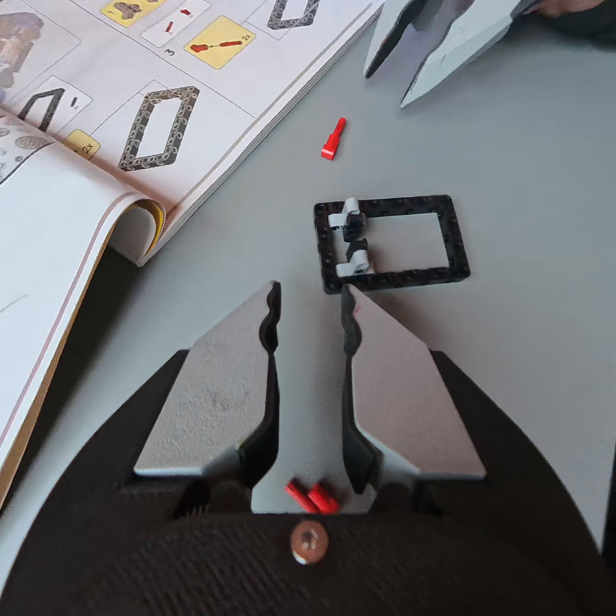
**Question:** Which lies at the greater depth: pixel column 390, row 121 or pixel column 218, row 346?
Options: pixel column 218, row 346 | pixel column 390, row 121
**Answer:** pixel column 390, row 121

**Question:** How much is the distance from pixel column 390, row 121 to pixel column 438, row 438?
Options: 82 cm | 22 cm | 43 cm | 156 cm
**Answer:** 22 cm

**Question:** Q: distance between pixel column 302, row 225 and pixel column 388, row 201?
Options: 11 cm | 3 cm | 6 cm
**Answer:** 6 cm

